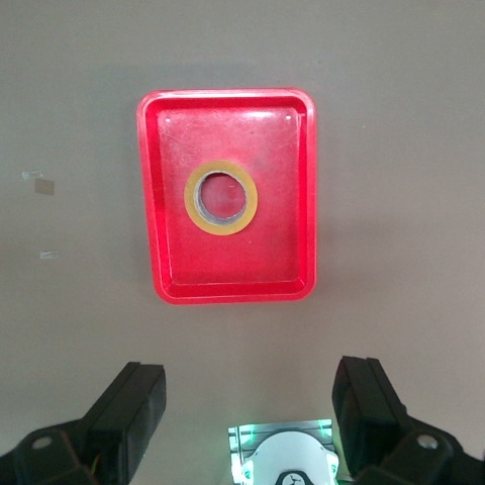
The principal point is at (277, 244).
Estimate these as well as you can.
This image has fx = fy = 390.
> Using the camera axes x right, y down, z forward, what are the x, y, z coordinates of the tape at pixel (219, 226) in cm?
-8.8, -2.6, 59.8
